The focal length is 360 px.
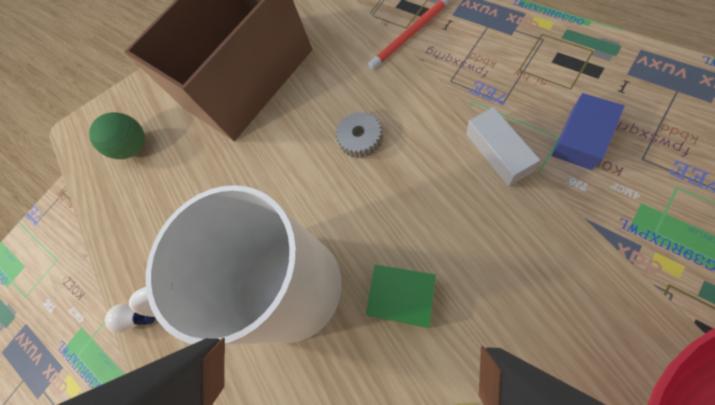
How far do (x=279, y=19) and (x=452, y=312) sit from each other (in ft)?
0.92

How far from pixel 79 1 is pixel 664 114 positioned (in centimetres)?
263.5

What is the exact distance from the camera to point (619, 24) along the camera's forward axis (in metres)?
1.32

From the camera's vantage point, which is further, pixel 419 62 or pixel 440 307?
pixel 419 62

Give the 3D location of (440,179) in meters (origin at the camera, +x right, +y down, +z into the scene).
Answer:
(0.068, -0.019, 0.295)

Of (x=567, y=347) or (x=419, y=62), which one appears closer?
(x=567, y=347)

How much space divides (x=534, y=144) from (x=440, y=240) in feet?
0.36

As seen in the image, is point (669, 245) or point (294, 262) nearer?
point (294, 262)

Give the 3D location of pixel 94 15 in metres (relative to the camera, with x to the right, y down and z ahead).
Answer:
(-1.380, -0.981, 1.892)

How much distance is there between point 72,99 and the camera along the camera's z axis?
66.87 inches

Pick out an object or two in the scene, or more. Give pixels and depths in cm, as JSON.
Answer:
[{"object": "bulb", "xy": [125, 319], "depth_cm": 28.1}, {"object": "bin", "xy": [232, 65], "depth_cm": 29.8}, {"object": "pen", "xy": [407, 34], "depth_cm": 34.4}, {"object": "mug", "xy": [238, 272], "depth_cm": 28.2}, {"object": "gear", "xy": [362, 142], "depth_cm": 30.6}, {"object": "block", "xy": [401, 295], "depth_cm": 25.0}]

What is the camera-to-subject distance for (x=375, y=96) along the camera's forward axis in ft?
1.10

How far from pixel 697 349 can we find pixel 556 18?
11.13 inches

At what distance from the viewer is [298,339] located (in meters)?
0.26

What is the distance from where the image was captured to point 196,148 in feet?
1.15

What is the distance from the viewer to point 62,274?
329 millimetres

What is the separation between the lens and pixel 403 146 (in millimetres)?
312

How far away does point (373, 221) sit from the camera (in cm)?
29.3
